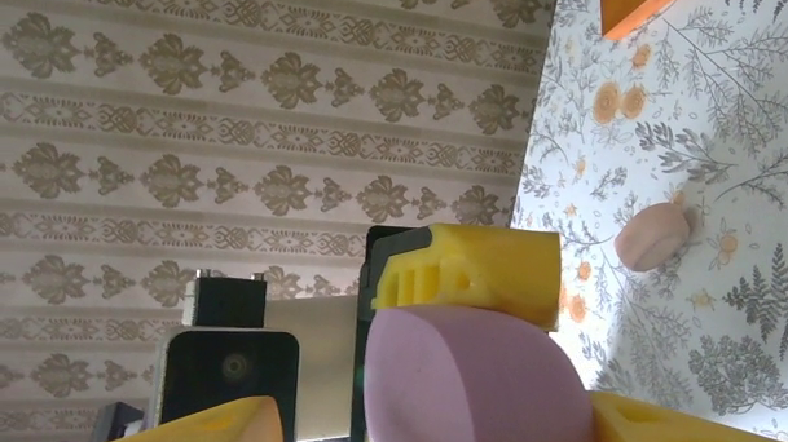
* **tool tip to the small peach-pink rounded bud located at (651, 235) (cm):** 32
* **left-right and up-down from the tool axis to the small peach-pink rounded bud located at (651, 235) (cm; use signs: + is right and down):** [17, 9]
